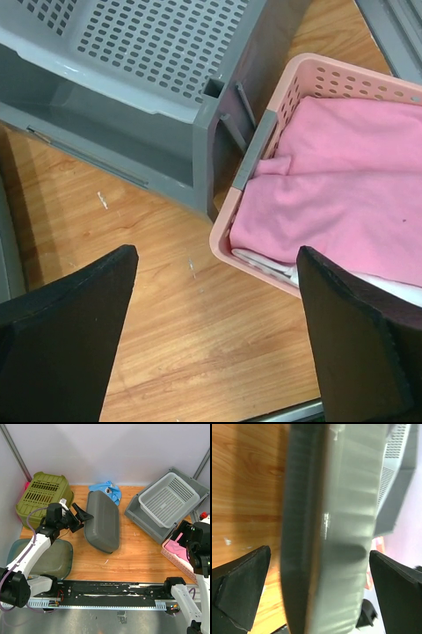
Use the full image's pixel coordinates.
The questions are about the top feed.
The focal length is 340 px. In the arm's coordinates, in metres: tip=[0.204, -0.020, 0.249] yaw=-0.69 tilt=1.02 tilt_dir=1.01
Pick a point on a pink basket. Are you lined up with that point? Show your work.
Pink basket: pixel (373, 176)
Going straight down, the gripper lands at: (260, 254)
Error right in the image ≈ 0.101 m
Error up in the image ≈ 0.069 m
Image right, in the arm's axes = (cos(yaw), sin(yaw)) = (cos(-0.69), sin(-0.69)) = (0.771, -0.637)
Image up, in the arm's axes = (-sin(yaw), cos(yaw)) = (0.637, 0.771)
Move = error right × image right + error up × image up = 0.101 × (0.771, -0.637) + 0.069 × (0.637, 0.771) = (0.122, -0.011) m
Goal = tip + move = (0.204, -0.020) + (0.122, -0.011) = (0.326, -0.031) m
Length of the move = √(0.122² + (-0.011)²) = 0.122 m
Lined up (within 0.02 m)? 0.122 ≥ 0.02, so no
